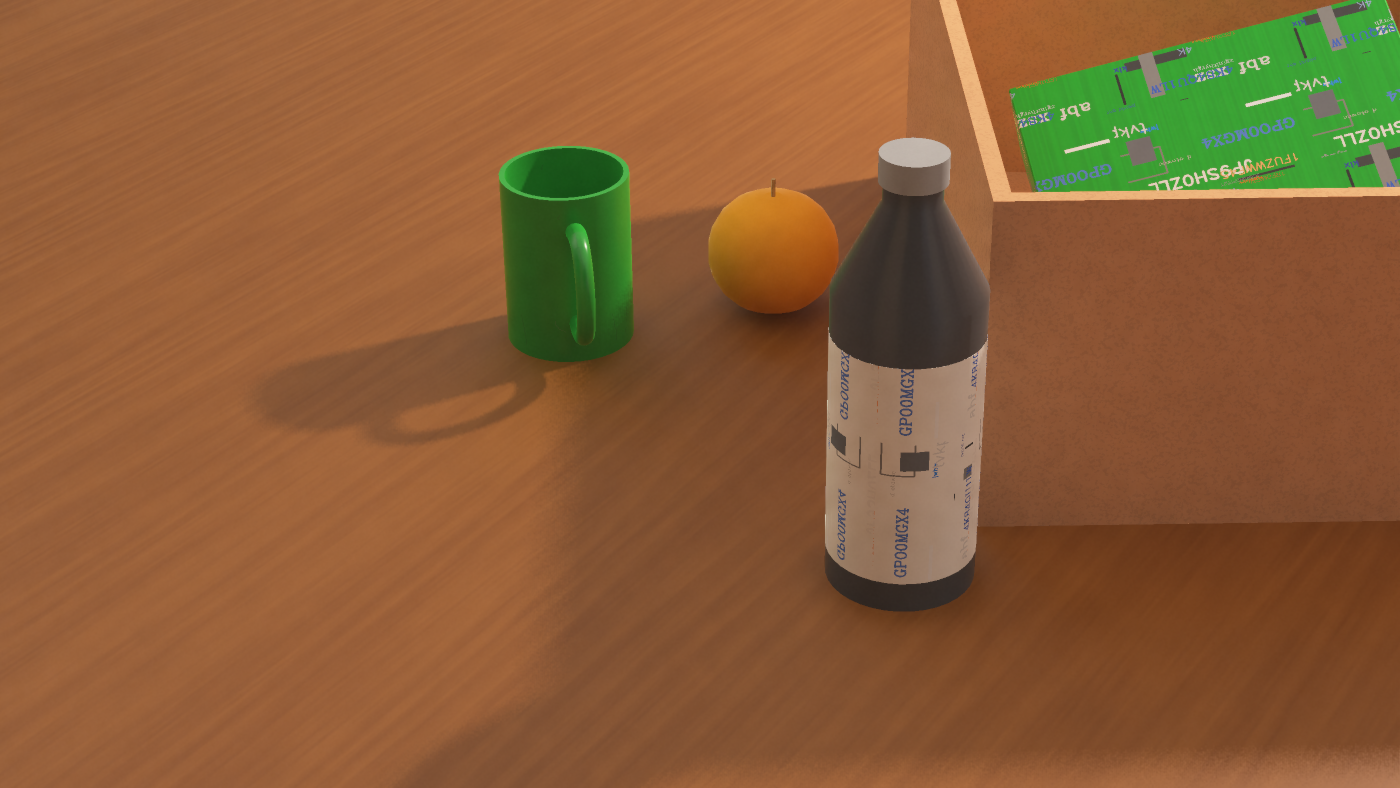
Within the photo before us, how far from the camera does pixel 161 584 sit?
1070 mm

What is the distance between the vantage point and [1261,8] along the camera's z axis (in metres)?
1.387

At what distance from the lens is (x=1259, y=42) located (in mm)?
1223

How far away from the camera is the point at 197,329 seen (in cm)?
128.2

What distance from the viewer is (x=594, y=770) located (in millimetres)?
951

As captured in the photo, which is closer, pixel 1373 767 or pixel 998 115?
pixel 1373 767

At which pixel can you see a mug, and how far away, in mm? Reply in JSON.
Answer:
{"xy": [567, 252], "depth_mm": 1213}

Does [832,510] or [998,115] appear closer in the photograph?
[832,510]

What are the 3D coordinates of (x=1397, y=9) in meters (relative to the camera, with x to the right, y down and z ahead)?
(0.416, -0.229, 1.388)

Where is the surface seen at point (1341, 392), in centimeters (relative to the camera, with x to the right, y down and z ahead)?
(29.4, -0.1, 106.7)

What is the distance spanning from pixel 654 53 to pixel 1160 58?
48.2 centimetres

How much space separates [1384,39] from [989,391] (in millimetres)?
320

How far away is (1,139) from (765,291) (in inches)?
22.07

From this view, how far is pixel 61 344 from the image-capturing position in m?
1.269

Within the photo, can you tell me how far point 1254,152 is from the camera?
1189 mm

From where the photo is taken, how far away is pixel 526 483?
3.743 feet

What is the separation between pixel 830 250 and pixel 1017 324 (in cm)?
23.2

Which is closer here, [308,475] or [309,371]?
[308,475]
